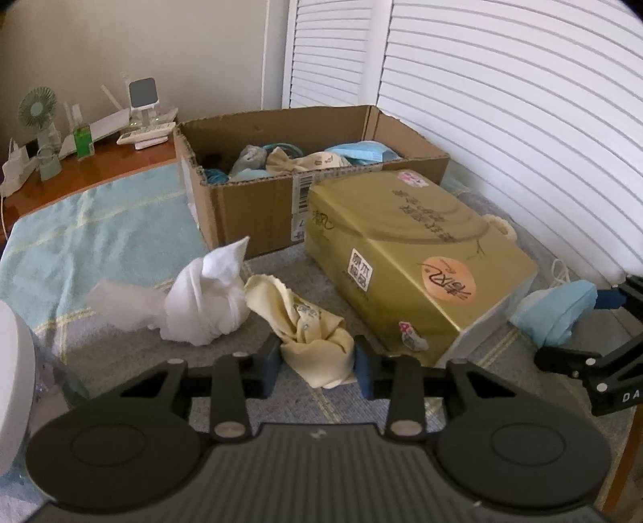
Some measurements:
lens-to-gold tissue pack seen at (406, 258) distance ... 13.9 cm
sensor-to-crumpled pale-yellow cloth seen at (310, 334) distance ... 13.4 cm
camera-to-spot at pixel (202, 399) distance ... 13.7 cm
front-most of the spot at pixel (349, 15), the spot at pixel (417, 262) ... the spot at pixel (417, 262)
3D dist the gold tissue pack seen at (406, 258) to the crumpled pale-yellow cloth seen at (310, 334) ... 5.8 cm
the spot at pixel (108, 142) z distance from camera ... 53.4 cm
